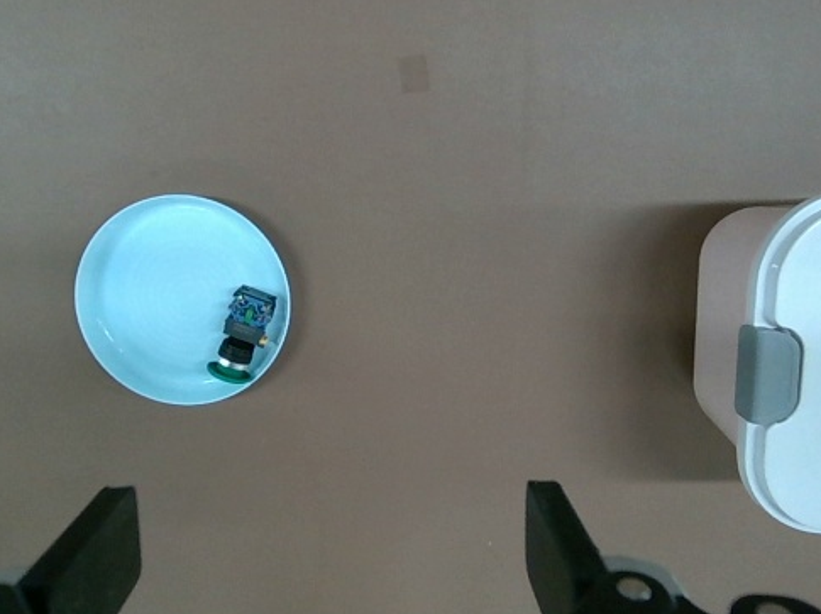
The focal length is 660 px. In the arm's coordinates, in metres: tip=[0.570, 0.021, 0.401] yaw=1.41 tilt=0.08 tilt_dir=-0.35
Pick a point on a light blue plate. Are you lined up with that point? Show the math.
Light blue plate: at (166, 261)
Where the gripper would land: (373, 242)
Error right in the picture ~ -0.178 m
Error up in the picture ~ -0.013 m
Picture right, in the arm's axes = (cos(yaw), sin(yaw)) = (cos(1.41), sin(1.41)) = (0.160, 0.987)
Picture up, in the arm's axes = (-sin(yaw), cos(yaw)) = (-0.987, 0.160)
Move = error right * picture right + error up * picture up = -0.178 * (0.160, 0.987) + (-0.013) * (-0.987, 0.160) = (-0.016, -0.178) m
Goal = tip + move = (0.570, 0.021) + (-0.016, -0.178) = (0.554, -0.157) m
Length of the move = sqrt((-0.016)**2 + (-0.178)**2) = 0.179 m
Lined up (within 0.02 m)? 0.179 >= 0.02, so no
